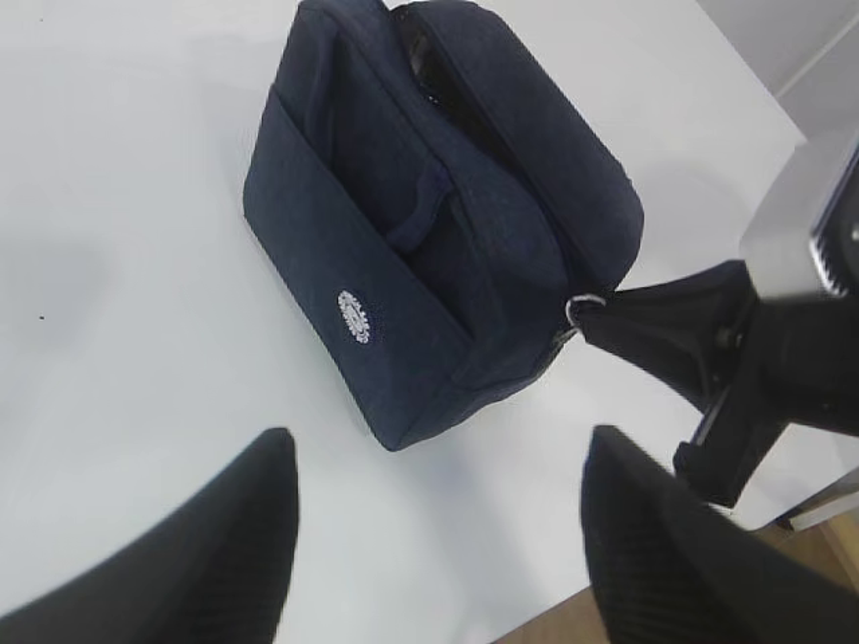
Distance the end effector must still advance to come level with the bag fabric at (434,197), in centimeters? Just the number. 19.3
